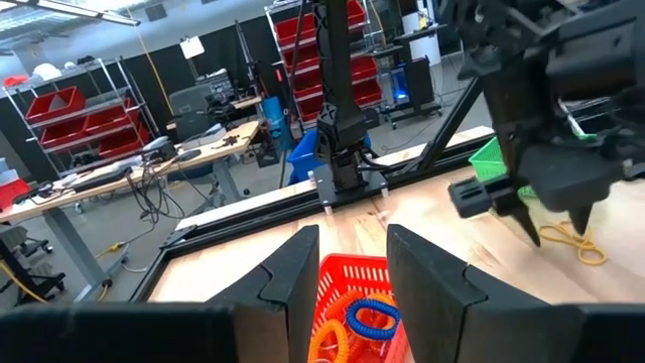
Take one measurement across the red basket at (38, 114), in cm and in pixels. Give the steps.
True size ≈ 63.1 cm
Edge pixels: (27, 112), (82, 96)
Size in the image = sqrt((82 - 27)^2 + (112 - 96)^2) = 57 px
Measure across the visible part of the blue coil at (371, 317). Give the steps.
True size ≈ 3.7 cm
Edge pixels: (364, 337), (378, 301)
Size in the image = sqrt((378 - 364)^2 + (337 - 301)^2) = 39 px
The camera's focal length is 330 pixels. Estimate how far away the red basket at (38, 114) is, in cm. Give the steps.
Distance from the camera = focal length * true size / size in the image = 330 * 63.1 / 57 = 365.3 cm
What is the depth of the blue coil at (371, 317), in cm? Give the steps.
Distance from the camera = focal length * true size / size in the image = 330 * 3.7 / 39 = 31.3 cm
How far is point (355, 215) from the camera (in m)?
0.56
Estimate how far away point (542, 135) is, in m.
0.29
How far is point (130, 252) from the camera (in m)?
2.60
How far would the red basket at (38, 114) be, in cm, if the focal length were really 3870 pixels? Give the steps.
Distance from the camera = focal length * true size / size in the image = 3870 * 63.1 / 57 = 4284.2 cm
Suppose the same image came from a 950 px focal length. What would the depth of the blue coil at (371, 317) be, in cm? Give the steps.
Distance from the camera = focal length * true size / size in the image = 950 * 3.7 / 39 = 90.1 cm
